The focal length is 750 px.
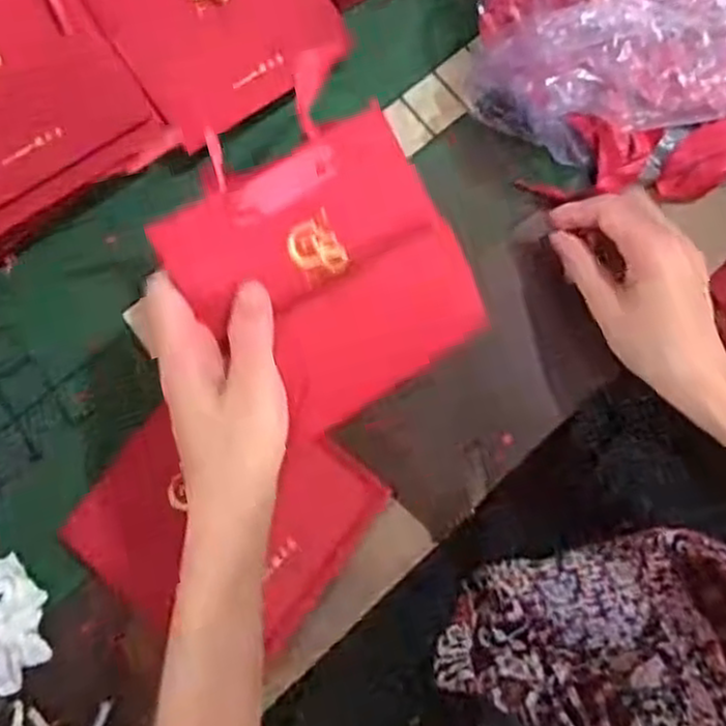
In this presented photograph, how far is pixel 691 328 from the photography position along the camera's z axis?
1.397 feet

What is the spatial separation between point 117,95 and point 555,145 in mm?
297

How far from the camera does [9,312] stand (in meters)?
0.514

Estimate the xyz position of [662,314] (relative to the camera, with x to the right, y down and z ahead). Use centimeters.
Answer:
(17.0, -3.2, 42.5)

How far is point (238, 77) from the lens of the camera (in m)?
0.476

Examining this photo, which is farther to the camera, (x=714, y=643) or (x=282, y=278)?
(x=714, y=643)

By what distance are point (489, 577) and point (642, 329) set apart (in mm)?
250

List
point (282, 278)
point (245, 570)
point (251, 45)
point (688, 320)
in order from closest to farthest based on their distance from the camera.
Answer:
point (245, 570), point (282, 278), point (688, 320), point (251, 45)

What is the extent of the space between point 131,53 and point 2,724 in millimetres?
419

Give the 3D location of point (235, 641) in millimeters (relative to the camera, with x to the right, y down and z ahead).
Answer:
(-54, 111, 358)

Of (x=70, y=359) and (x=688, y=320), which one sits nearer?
(x=688, y=320)

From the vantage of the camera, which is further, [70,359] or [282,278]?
[70,359]

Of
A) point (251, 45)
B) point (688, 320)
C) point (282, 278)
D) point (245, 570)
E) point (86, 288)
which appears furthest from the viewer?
point (86, 288)

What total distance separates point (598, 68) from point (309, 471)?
299mm

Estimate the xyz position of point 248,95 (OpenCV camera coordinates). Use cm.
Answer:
(-7.7, -18.3, 47.9)

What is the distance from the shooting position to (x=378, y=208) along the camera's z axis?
0.393 metres

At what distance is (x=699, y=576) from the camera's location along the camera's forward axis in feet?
1.797

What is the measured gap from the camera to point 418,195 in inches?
15.54

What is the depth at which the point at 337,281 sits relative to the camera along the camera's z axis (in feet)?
1.317

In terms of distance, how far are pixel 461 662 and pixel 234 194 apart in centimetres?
34.1

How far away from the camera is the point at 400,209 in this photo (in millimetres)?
395

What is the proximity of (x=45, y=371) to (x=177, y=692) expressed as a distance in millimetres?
255

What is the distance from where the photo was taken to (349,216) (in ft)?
1.287
